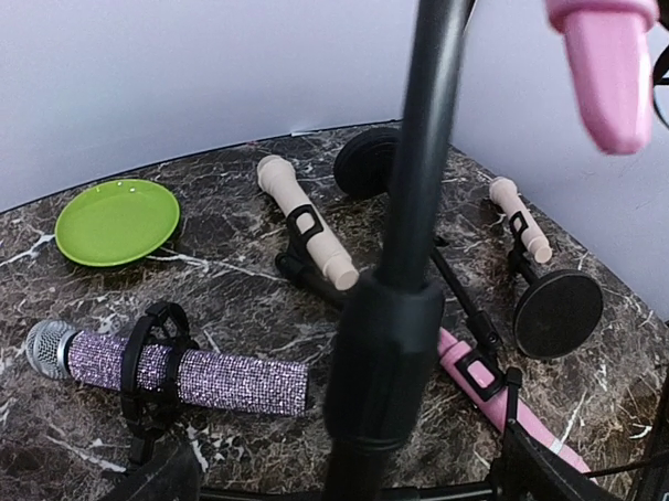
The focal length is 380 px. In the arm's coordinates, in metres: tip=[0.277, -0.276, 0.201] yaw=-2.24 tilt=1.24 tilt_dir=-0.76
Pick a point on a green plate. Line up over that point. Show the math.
Green plate: pixel (118, 221)
Spot straight below the gripper: (353, 467)
Offset right in the picture ≈ -0.225 m
Offset up in the picture ≈ 0.283 m
Picture right, in the arm's axes = (cos(yaw), sin(yaw)) = (cos(-2.24), sin(-2.24)) = (-0.620, -0.784)
Picture up, in the arm's axes = (-sin(yaw), cos(yaw)) = (0.784, -0.620)
Move = offset right × picture right + offset up × picture up = -0.225 × (-0.620, -0.784) + 0.283 × (0.784, -0.620) = (0.361, 0.001) m
New position = tip + move = (0.277, -0.276) + (0.361, 0.001) = (0.638, -0.275) m
Distance to move = √(0.361² + 0.001²) = 0.361 m
Lined up before the move (within 0.02 m)? 0.361 ≥ 0.02, so no
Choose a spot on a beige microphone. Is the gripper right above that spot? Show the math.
Beige microphone: pixel (278, 182)
Spot straight below the gripper: (353, 467)
Offset right in the picture ≈ -0.048 m
Offset up in the picture ≈ 0.360 m
Picture right, in the arm's axes = (cos(yaw), sin(yaw)) = (cos(-2.24), sin(-2.24)) = (-0.620, -0.784)
Picture up, in the arm's axes = (-sin(yaw), cos(yaw)) = (0.784, -0.620)
Move = offset right × picture right + offset up × picture up = -0.048 × (-0.620, -0.784) + 0.360 × (0.784, -0.620) = (0.312, -0.186) m
New position = tip + move = (0.277, -0.276) + (0.312, -0.186) = (0.589, -0.462) m
Distance to move = √(0.312² + (-0.186)²) = 0.363 m
Lined up (within 0.02 m)? 0.363 ≥ 0.02, so no
